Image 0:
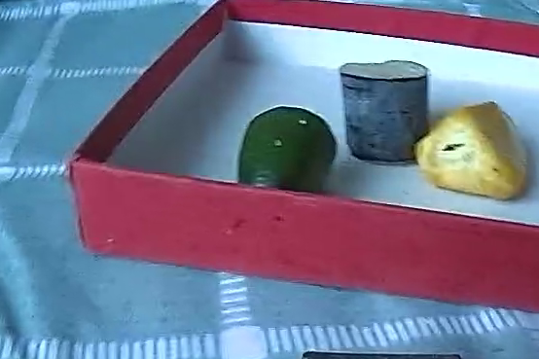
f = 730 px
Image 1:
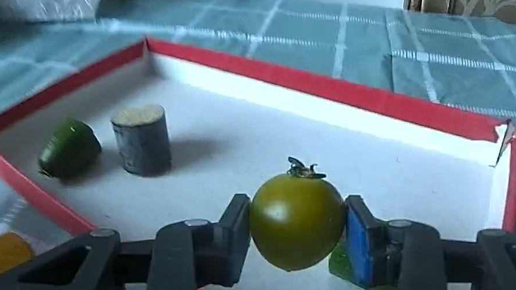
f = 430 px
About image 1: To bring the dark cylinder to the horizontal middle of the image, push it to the right.
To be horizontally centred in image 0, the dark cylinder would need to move left.
